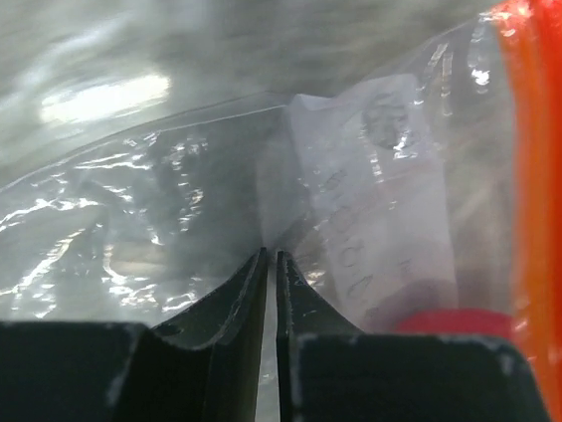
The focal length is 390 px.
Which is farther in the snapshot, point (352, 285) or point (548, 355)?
point (548, 355)

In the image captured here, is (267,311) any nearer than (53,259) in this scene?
No

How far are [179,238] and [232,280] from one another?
43mm

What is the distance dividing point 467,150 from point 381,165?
3.7 cm

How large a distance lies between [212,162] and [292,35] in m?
0.050

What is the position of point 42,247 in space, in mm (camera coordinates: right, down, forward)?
(-84, 13, 137)

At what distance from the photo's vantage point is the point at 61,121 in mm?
125

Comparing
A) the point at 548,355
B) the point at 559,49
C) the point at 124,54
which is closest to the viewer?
the point at 124,54

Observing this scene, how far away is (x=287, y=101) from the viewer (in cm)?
13.5

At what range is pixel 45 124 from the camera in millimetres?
124

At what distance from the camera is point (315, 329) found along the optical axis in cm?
7.7

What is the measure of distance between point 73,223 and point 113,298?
1.28 inches

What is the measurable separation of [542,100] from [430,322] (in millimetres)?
102

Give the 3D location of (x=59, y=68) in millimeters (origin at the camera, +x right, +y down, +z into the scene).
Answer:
(-68, -44, 119)

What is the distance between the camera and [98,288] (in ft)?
0.479

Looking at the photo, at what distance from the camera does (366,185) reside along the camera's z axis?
149 mm

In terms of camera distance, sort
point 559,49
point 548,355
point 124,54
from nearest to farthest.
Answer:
point 124,54
point 559,49
point 548,355

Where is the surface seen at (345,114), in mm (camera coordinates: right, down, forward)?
(23, -34, 140)

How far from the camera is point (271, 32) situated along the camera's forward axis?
0.415 ft

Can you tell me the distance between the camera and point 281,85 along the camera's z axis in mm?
133

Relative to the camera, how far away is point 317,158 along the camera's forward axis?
0.470 feet

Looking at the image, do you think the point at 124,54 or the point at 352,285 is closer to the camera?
the point at 124,54

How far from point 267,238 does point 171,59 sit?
7.1cm
